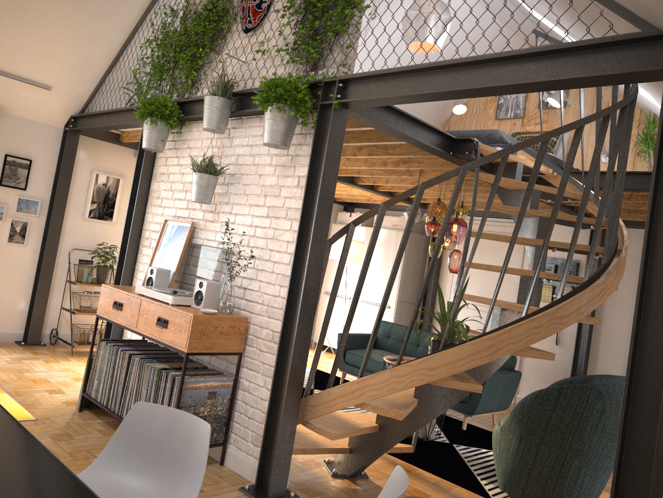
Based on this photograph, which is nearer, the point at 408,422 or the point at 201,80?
the point at 408,422

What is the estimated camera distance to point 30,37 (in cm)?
536

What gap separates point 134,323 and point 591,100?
6086 millimetres

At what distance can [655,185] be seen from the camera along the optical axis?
218 cm

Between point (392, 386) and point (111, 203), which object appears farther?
point (111, 203)

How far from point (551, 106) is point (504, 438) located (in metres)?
4.98

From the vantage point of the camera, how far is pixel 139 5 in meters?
5.46

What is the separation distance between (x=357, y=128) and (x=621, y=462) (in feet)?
8.82

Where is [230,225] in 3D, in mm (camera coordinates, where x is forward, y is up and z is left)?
(4109, -5, 721)

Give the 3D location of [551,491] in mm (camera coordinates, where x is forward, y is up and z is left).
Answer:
(3724, -1732, -1427)

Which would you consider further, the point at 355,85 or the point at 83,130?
the point at 83,130

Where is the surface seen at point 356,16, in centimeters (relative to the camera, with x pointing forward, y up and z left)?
(351, 127, -15)

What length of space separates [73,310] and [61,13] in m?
3.05

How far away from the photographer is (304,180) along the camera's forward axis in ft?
12.0

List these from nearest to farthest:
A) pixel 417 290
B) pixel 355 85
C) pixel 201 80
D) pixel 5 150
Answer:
pixel 355 85 < pixel 201 80 < pixel 5 150 < pixel 417 290

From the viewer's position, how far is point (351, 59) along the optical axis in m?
3.67

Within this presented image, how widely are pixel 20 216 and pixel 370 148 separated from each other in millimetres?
3845

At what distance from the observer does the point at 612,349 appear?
6636 millimetres

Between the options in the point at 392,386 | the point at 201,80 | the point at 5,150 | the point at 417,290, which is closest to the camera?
the point at 392,386

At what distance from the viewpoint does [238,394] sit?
3.76 metres

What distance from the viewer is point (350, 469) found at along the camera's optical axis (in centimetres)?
381

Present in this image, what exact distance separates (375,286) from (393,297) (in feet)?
1.26

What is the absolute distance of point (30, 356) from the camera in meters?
5.65
